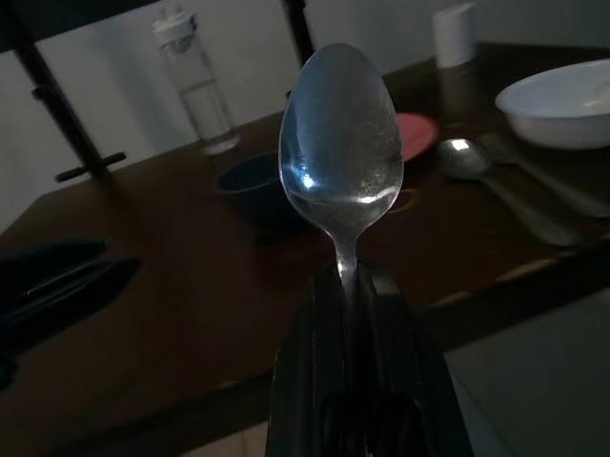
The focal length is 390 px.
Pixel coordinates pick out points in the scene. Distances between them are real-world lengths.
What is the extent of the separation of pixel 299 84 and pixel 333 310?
8.7cm

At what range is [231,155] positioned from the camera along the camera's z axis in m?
0.757

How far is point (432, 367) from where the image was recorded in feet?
0.233

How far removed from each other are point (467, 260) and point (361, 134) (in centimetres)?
19.8

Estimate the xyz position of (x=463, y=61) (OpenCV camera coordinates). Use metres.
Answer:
(0.318, -0.327, 0.778)

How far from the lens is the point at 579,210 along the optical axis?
29.9 cm

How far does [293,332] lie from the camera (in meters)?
0.078

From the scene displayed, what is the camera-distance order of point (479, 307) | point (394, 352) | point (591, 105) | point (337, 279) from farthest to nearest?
point (591, 105) → point (479, 307) → point (337, 279) → point (394, 352)

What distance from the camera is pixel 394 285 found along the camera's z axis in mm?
90

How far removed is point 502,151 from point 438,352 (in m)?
0.406

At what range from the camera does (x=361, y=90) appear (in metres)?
0.133

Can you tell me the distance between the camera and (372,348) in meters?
0.072

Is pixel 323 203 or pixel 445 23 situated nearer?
pixel 323 203

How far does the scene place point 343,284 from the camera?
0.313 ft

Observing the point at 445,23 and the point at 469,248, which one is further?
the point at 445,23

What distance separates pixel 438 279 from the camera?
0.282 metres

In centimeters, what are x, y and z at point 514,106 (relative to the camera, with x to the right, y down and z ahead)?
(23.2, -13.1, 43.0)

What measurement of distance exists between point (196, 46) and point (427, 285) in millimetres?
575

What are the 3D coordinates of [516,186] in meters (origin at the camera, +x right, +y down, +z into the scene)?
(0.192, -0.035, 0.354)

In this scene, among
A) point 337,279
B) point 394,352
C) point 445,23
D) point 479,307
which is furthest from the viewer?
point 445,23

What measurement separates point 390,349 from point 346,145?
7.5 cm

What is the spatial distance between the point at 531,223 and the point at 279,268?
0.211m
